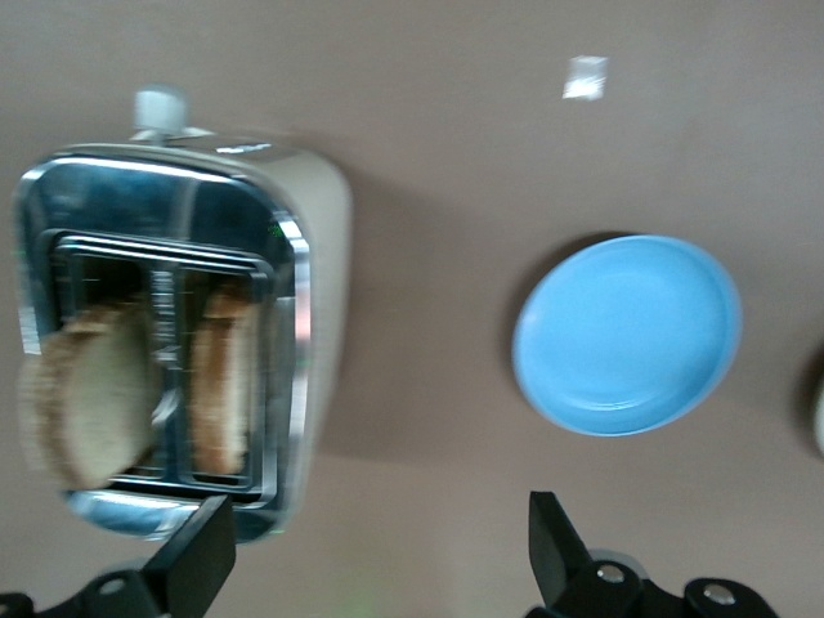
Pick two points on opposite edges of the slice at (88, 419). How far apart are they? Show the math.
Actual size ~ 9.3 cm
Edge pixels: (78, 319), (96, 486)
Size in the image = sqrt((96 - 78)**2 + (486 - 319)**2) = 168 px
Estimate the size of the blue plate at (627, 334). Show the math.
Actual size ~ 20.4 cm
Edge pixels: (515, 336), (739, 336)
Size in the image = 739 - 515 = 224 px
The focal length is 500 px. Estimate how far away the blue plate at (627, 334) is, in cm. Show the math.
Depth = focal length * actual size / size in the image = 500 * 20.4 / 224 = 45.5 cm
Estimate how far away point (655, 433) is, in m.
0.512
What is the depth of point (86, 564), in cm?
57.1
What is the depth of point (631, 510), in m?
0.548
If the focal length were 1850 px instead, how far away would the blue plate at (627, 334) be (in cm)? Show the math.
Depth = focal length * actual size / size in the image = 1850 * 20.4 / 224 = 168.5 cm
